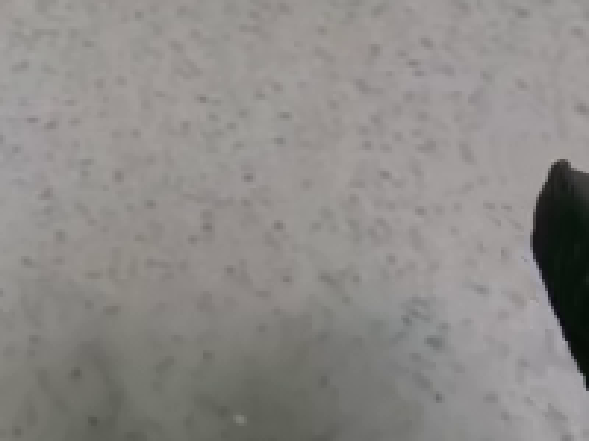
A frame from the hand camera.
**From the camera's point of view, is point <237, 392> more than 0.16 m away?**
Yes

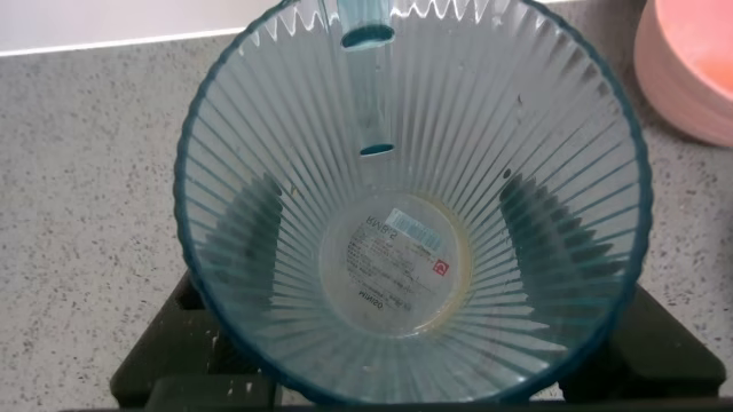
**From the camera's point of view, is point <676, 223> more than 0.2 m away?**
Yes

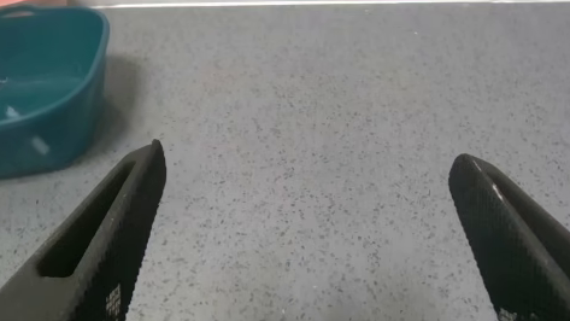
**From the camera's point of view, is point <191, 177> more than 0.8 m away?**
No

